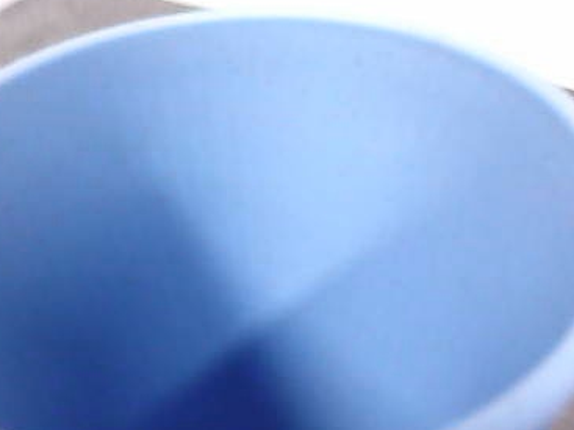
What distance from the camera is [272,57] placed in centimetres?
10.7

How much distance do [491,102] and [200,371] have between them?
73 mm

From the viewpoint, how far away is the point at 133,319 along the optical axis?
0.394ft

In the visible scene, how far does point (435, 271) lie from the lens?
10.7 centimetres

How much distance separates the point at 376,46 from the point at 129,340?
0.063 meters

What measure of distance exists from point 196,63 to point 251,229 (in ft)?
0.099

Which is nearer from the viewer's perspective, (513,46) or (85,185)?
(85,185)

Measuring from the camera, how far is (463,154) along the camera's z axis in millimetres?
98

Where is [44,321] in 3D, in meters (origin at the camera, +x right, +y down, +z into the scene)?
(-0.036, 0.016, 0.103)

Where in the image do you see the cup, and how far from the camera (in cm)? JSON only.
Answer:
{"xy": [238, 261], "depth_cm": 12.5}

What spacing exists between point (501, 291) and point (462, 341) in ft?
0.044

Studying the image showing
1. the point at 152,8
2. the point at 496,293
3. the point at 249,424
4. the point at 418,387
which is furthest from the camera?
the point at 152,8

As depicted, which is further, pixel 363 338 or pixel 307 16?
pixel 363 338

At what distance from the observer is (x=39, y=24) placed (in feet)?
3.055

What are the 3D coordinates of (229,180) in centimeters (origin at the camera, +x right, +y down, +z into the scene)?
(-1.0, -0.6, 11.8)

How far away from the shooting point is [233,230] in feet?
0.401

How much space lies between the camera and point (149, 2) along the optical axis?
3.204 feet

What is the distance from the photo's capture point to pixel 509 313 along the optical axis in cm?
9.2
